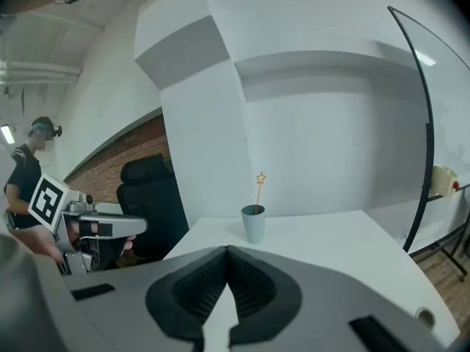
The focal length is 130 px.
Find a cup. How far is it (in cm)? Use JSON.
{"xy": [253, 222], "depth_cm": 36.5}
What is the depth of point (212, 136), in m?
0.523
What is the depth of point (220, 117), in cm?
48.8
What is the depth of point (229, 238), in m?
0.458
